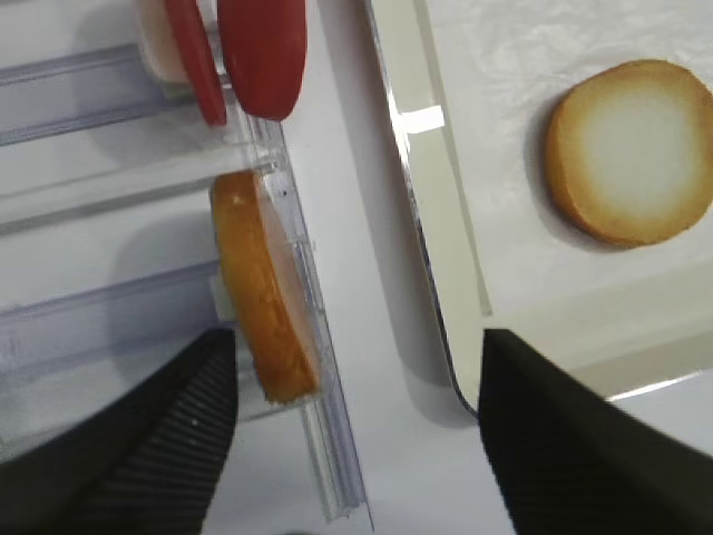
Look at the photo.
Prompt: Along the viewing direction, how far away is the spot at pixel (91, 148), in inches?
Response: 10.8 inches.

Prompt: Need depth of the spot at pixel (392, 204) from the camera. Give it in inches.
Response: It's 11.5 inches away.

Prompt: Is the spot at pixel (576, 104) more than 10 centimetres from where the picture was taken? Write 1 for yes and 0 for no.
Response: 1

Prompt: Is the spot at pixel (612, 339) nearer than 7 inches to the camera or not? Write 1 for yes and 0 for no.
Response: 0

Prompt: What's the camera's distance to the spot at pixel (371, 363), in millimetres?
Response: I'd estimate 291 millimetres.

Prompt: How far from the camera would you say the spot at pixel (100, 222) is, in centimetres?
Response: Maybe 27.5 centimetres.

